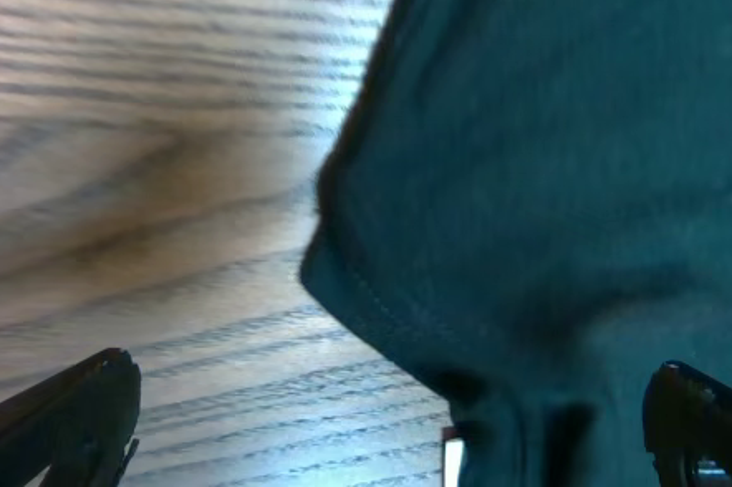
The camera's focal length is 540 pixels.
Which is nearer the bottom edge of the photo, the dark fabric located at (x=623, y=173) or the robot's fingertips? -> The robot's fingertips
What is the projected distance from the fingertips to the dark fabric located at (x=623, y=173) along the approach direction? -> 6.7 cm
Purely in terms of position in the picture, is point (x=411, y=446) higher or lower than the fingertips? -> Lower
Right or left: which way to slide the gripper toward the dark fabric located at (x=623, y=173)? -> Right
